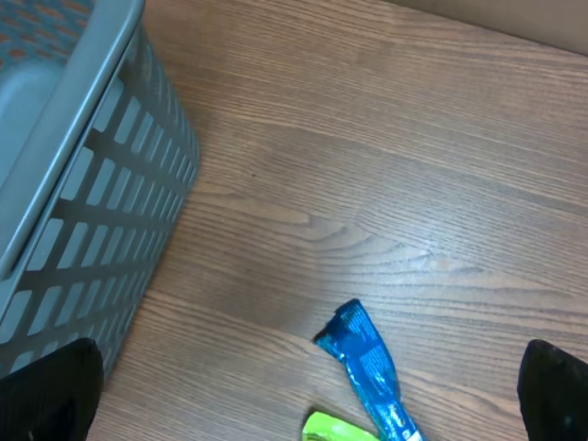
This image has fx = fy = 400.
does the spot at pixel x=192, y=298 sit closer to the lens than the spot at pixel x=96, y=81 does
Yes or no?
No
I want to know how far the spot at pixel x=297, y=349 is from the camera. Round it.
41 cm
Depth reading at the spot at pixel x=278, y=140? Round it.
43 cm
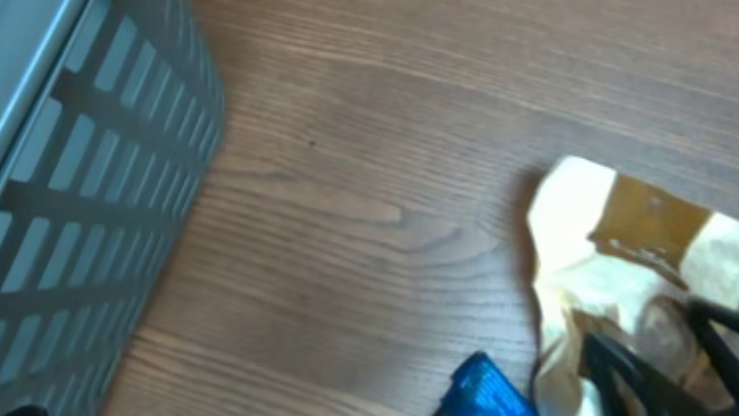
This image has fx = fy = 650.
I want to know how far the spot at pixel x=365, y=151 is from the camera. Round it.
43 cm
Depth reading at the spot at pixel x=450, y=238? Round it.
42 cm
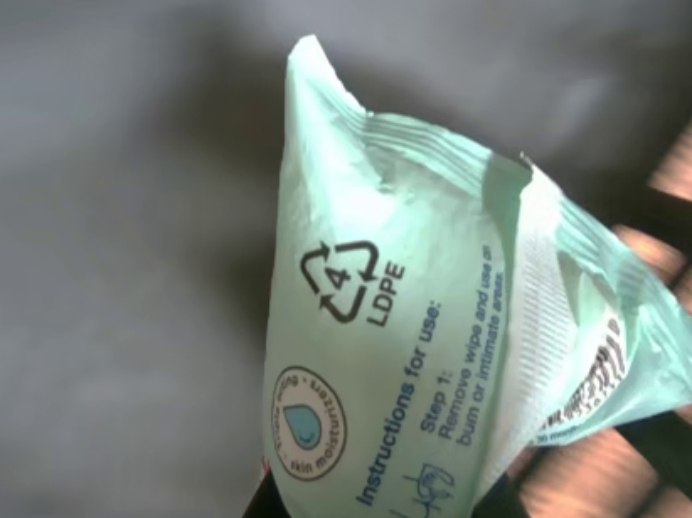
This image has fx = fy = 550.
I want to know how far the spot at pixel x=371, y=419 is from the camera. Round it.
6 cm
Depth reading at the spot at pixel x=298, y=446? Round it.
6 cm
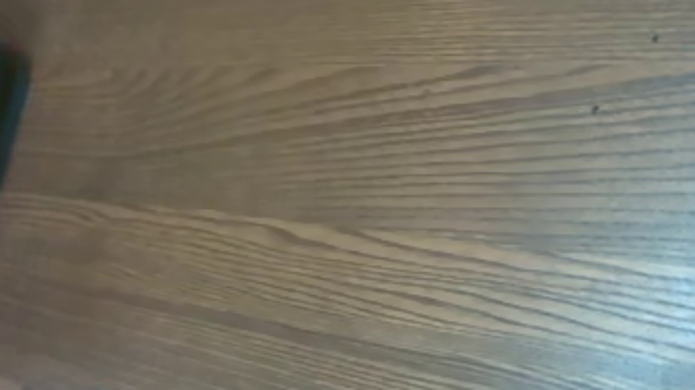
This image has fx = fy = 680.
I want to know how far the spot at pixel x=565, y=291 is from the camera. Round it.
39 cm
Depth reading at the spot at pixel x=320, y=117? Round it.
51 cm
